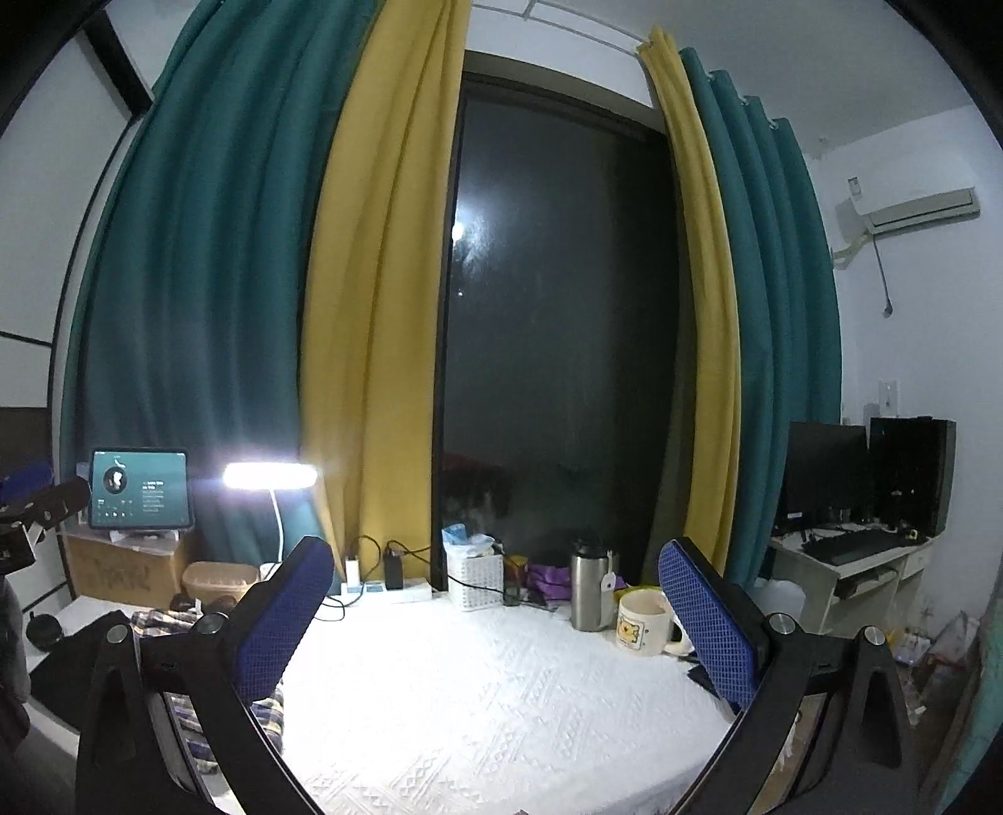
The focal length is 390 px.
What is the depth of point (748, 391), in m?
0.801
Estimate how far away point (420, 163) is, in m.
0.614
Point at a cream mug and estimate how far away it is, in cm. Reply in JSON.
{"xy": [645, 618], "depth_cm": 50.0}
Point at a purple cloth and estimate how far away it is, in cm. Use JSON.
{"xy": [551, 581], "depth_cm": 70.0}
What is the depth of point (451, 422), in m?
0.814
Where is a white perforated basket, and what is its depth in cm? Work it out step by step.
Pixel: (486, 570)
Opposite edges: (448, 584), (503, 581)
Span in the image = sqrt((503 - 448)^2 + (584 - 581)^2) = 55 px
Physical span ≈ 10.7 cm
Distance = focal length * physical span / span in the image = 390 * 10.7 / 55 = 75.9 cm
